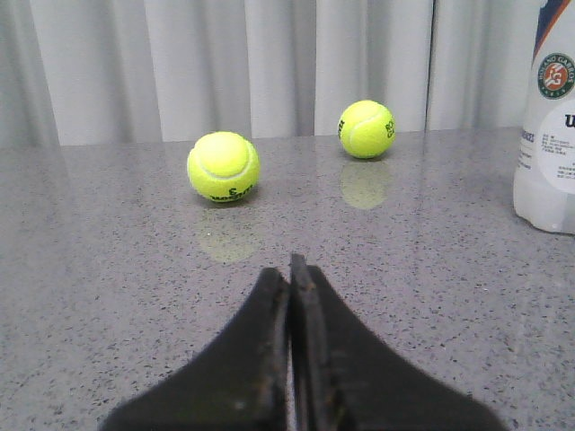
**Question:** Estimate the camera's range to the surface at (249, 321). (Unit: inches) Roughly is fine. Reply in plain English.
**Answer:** The surface at (249, 321) sits about 3 inches away.

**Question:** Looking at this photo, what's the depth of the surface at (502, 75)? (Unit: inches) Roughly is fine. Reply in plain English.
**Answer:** Roughly 25 inches from the viewpoint.

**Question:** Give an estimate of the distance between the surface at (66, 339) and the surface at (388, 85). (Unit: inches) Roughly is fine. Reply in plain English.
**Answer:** Best guess: 21 inches.

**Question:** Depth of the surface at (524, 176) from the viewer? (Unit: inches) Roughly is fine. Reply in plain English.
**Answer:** It's roughly 13 inches from the lens.

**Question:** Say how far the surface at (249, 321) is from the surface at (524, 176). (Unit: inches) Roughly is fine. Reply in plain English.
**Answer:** Roughly 12 inches in a straight line.

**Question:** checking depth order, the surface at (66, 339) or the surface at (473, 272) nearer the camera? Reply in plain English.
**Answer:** The surface at (66, 339) is nearer the lens.

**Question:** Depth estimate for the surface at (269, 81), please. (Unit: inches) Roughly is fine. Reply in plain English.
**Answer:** Close to 24 inches.

